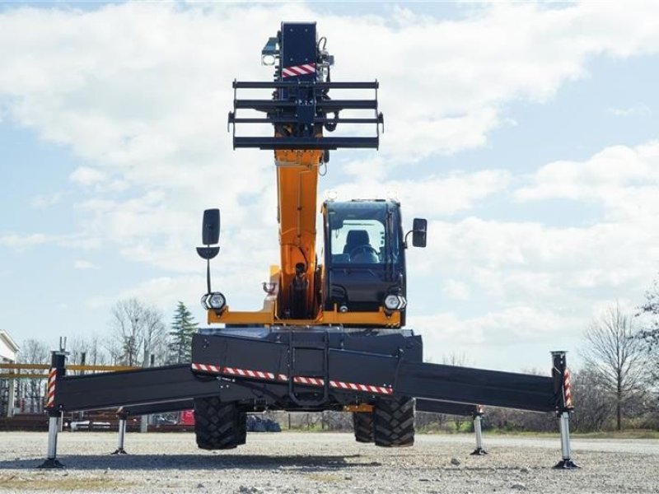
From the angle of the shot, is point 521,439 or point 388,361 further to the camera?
point 521,439

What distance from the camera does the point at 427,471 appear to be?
11.2 meters

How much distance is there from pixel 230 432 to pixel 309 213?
11.2ft

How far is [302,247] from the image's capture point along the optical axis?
551 inches

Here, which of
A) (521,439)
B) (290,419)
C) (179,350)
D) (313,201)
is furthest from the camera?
(179,350)

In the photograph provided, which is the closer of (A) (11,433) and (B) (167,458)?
(B) (167,458)

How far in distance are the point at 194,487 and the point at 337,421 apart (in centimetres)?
3556

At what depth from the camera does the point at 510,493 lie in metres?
8.37

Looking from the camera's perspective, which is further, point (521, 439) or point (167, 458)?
point (521, 439)

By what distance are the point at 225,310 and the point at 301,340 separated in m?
1.93

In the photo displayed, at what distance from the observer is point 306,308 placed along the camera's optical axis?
1398 centimetres

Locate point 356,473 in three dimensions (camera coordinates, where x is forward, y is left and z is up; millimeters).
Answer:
(10648, -305, -2588)

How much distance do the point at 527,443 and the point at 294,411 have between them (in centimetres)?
1290

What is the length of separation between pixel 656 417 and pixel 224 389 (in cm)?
3244

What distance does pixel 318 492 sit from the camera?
818 centimetres

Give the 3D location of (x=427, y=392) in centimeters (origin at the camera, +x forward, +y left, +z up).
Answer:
(1133, -119, -176)

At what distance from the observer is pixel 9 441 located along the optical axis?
2186 centimetres

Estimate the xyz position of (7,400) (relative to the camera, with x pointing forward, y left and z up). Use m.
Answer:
(36.56, 12.63, -6.01)

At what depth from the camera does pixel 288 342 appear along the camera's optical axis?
11.5 m

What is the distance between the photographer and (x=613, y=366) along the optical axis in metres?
45.9

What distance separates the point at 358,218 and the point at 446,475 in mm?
4563

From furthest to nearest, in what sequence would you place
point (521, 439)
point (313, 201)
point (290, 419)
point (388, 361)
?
point (290, 419) → point (521, 439) → point (313, 201) → point (388, 361)

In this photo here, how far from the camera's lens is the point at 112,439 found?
86.7 ft
